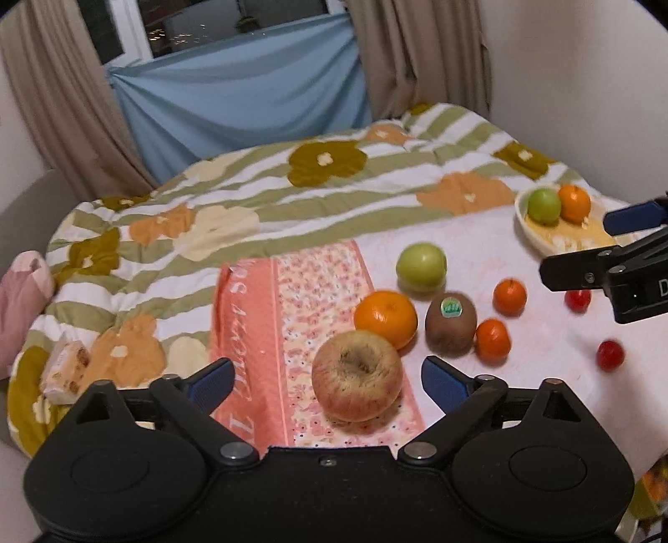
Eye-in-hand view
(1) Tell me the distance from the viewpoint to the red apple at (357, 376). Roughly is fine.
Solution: Around 22 centimeters
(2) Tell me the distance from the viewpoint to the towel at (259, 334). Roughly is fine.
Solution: Around 33 centimeters
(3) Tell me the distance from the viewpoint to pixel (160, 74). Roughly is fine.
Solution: Around 104 centimeters
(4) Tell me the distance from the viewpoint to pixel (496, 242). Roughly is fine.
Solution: Around 37 centimeters
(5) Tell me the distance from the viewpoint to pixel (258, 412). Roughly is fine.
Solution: Around 26 centimeters
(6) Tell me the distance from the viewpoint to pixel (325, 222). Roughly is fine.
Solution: Around 79 centimeters
